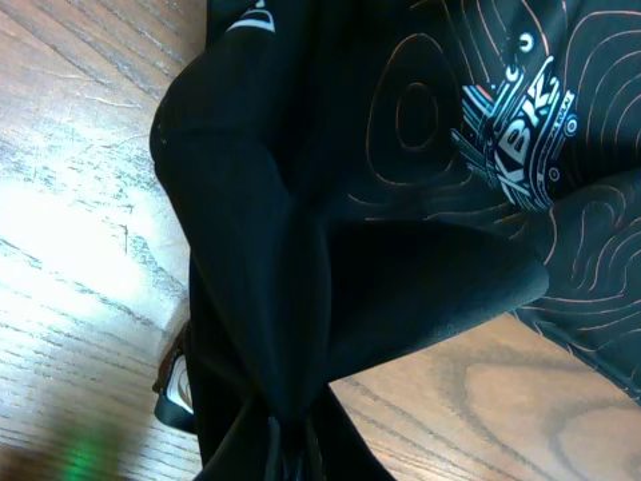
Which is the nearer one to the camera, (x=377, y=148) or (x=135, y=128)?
(x=135, y=128)

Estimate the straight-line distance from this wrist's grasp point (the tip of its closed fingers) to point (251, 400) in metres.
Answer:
0.020

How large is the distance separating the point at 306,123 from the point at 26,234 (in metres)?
0.118

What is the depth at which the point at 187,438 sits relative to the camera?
213mm

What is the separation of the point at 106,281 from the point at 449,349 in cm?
17.7

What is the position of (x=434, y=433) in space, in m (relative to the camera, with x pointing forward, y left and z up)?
(0.259, -0.067, -0.114)

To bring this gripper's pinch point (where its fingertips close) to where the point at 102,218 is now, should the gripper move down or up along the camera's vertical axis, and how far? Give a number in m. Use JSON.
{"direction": "up", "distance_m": 0.043}

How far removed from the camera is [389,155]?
18.6 centimetres

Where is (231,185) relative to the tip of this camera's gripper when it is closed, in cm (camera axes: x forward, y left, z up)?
(3.7, 2.0, 5.1)

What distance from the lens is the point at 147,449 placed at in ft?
0.681

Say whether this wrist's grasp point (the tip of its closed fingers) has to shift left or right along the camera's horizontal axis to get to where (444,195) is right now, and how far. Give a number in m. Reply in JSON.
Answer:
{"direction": "right", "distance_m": 0.063}

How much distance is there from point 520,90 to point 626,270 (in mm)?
131

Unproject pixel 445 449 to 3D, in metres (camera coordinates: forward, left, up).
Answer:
(0.266, -0.075, -0.127)

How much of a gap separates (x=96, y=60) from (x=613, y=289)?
281mm

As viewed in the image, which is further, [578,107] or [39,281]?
[578,107]

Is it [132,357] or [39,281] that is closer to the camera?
[39,281]

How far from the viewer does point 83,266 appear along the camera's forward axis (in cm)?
17.0

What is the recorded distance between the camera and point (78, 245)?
0.167m

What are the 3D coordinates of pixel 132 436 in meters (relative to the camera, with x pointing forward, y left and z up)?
(0.203, 0.091, -0.095)

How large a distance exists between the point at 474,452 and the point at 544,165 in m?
0.180

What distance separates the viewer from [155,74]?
15.5 centimetres

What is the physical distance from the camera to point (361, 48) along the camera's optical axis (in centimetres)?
17.1

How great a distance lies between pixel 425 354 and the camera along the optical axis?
23.7 cm

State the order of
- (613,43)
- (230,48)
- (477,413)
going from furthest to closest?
1. (477,413)
2. (613,43)
3. (230,48)

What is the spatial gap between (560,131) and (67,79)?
0.208 metres

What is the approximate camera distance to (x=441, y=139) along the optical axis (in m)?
0.189

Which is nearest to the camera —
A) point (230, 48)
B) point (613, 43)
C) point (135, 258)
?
point (230, 48)
